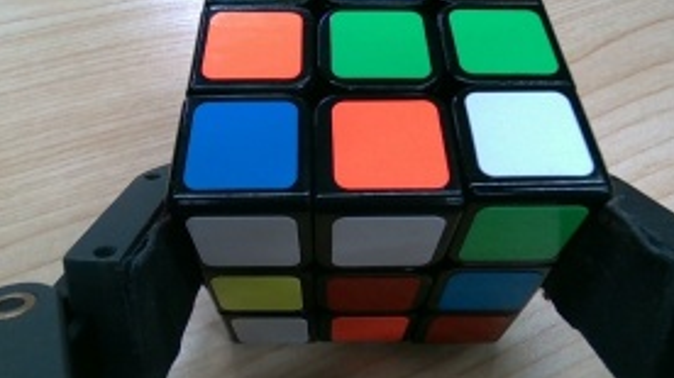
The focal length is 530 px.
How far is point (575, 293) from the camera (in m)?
0.082
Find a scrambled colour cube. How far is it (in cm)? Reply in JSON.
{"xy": [374, 115], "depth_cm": 7.1}
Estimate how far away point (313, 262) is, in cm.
7.5
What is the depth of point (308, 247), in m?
0.073
